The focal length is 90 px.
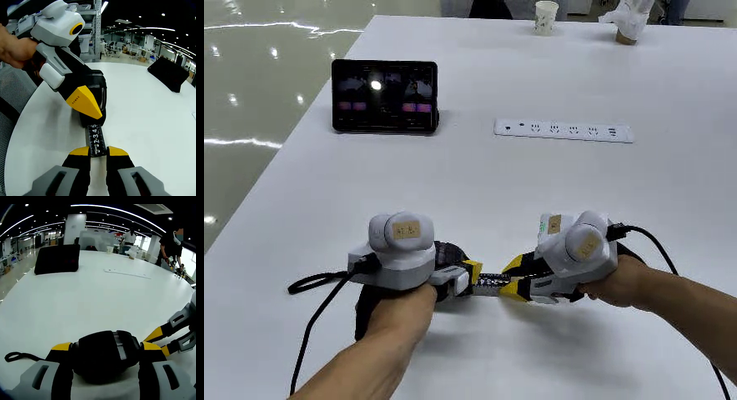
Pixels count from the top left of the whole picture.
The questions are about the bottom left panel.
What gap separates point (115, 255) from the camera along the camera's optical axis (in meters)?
0.830

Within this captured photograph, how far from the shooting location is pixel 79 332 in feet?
0.554

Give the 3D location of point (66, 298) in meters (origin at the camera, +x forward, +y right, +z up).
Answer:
(0.243, -0.092, 0.012)

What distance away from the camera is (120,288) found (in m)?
0.317

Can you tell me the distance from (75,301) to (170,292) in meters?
0.527

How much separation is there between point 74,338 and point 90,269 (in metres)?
0.357

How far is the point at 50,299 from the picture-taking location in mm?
231

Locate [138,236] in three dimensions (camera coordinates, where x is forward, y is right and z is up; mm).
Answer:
(4685, 2897, 5177)

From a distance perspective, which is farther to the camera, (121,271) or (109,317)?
(121,271)

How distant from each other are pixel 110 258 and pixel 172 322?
2.285 ft

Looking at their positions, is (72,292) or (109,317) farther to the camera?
(72,292)

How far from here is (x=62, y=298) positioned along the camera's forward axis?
0.791ft

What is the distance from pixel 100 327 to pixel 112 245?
1073 millimetres

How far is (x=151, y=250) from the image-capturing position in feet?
13.634

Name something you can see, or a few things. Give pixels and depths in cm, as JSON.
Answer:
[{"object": "tape case", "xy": [102, 361], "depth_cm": 6.5}]

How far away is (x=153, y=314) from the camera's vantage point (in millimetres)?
228

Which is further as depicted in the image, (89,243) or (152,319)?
(89,243)

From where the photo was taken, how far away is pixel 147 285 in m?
0.380
